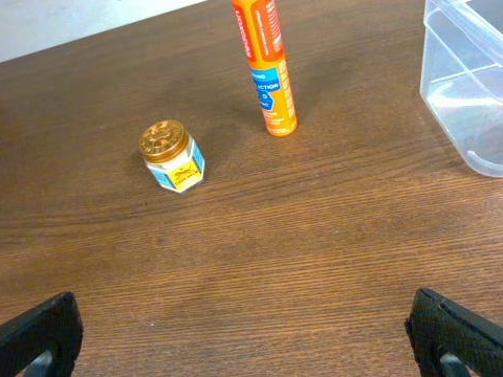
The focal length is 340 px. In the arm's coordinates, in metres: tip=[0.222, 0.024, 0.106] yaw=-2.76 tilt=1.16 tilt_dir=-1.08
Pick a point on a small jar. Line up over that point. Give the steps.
Small jar: pixel (169, 148)
Where the gripper would land: below the picture
Offset right in the picture ≈ -0.081 m
Offset up in the picture ≈ 0.155 m
Picture right, in the arm's axes = (cos(yaw), sin(yaw)) = (cos(-2.76), sin(-2.76)) = (-0.928, -0.372)
Picture up, in the arm's axes = (-sin(yaw), cos(yaw)) = (0.372, -0.928)
Move = offset right × picture right + offset up × picture up = -0.081 × (-0.928, -0.372) + 0.155 × (0.372, -0.928) = (0.133, -0.114) m
Goal = tip + move = (0.222, 0.024) + (0.133, -0.114) = (0.355, -0.090) m
Distance to move = √(0.133² + (-0.114)²) = 0.175 m
Lined up to begin with (within 0.02 m)? 0.175 ≥ 0.02, so no
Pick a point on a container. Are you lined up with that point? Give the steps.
Container: pixel (274, 103)
Where the gripper would land: below the picture
Offset right in the picture ≈ 0.001 m
Offset up in the picture ≈ 0.197 m
Picture right, in the arm's axes = (cos(yaw), sin(yaw)) = (cos(-2.76), sin(-2.76)) = (-0.928, -0.372)
Picture up, in the arm's axes = (-sin(yaw), cos(yaw)) = (0.372, -0.928)
Move = offset right × picture right + offset up × picture up = 0.001 × (-0.928, -0.372) + 0.197 × (0.372, -0.928) = (0.072, -0.183) m
Goal = tip + move = (0.222, 0.024) + (0.072, -0.183) = (0.294, -0.159) m
Distance to move = √(0.072² + (-0.183)²) = 0.197 m
Lined up (within 0.02 m)? 0.197 ≥ 0.02, so no
